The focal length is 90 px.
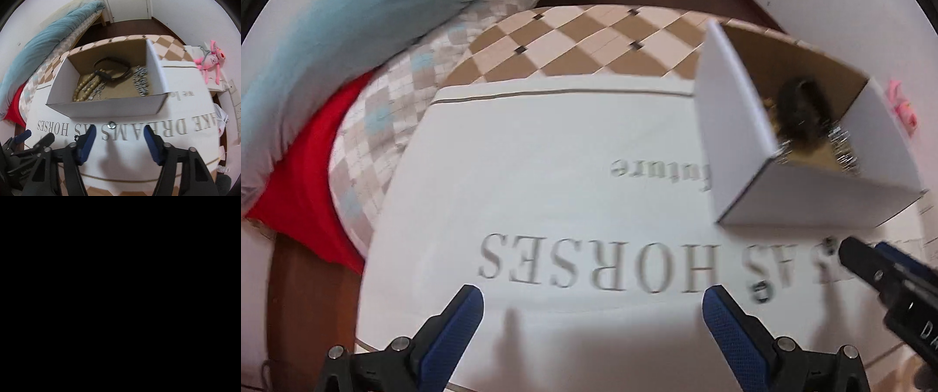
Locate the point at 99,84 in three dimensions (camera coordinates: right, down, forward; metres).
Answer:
(-0.044, -0.041, 0.196)

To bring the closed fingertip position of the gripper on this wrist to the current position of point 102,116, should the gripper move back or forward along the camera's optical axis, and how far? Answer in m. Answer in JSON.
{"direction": "forward", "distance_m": 0.026}

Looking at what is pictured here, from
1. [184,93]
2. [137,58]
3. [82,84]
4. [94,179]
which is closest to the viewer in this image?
[94,179]

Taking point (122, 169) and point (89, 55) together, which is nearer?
point (122, 169)

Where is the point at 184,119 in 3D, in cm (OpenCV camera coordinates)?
(11.5, 2.9, 13.4)

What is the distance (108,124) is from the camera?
158 mm

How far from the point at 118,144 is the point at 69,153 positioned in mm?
92

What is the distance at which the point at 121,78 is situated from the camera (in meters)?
0.190

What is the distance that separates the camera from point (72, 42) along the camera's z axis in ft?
1.583

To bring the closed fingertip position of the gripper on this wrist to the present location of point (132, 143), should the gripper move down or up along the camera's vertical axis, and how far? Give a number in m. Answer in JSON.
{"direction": "down", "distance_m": 0.028}

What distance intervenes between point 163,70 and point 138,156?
182 mm

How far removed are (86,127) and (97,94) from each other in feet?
0.229

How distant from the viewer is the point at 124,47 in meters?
0.154

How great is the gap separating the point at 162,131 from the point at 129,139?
55 millimetres

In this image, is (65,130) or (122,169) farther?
(65,130)

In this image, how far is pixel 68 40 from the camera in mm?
450

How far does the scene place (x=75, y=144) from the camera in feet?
0.244

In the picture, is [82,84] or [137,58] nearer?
[137,58]

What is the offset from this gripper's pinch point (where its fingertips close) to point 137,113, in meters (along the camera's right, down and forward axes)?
(0.026, -0.020, 0.013)

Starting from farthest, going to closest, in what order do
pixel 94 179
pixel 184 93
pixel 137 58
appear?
pixel 137 58, pixel 184 93, pixel 94 179

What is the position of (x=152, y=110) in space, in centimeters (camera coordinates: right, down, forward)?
(4.8, 1.1, 13.1)

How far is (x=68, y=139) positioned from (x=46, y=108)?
0.133 meters

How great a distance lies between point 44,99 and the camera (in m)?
0.228

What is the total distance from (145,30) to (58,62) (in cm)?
142.4

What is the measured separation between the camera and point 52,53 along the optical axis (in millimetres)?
369

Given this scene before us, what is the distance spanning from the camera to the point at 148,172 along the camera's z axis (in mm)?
112

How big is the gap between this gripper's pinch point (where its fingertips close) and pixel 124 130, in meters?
0.023
